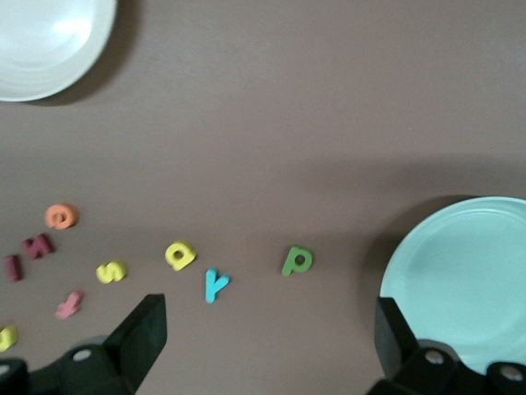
Q: Could the gripper sweep through the whole left half of the photo and hit the part of the green plate at (x=485, y=282)?
A: no
Q: In which direction, right or left, would the green plate at (x=485, y=282) travel across the frame if it were taken away from the middle?
A: right
